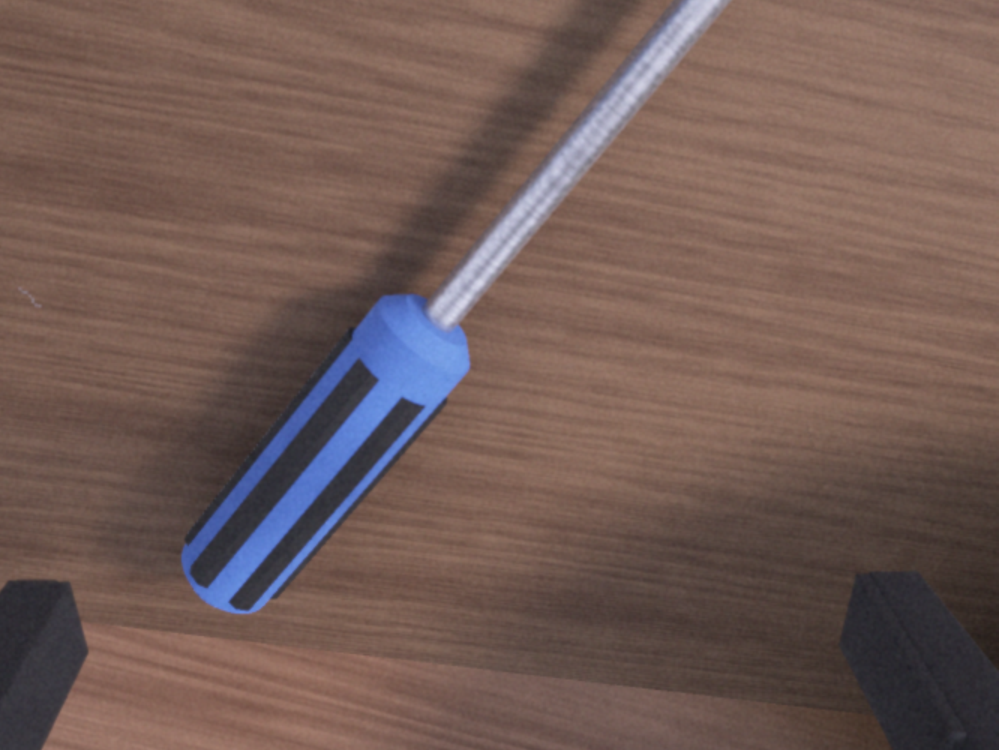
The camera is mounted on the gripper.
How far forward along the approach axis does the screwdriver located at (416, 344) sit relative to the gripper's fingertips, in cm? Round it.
4 cm
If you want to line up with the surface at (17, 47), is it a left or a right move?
left
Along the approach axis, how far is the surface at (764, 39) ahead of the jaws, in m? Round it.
0.06 m
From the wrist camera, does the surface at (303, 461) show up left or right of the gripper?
left
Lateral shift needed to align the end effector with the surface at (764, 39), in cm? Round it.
right by 4 cm
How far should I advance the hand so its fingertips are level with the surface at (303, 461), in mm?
43 mm
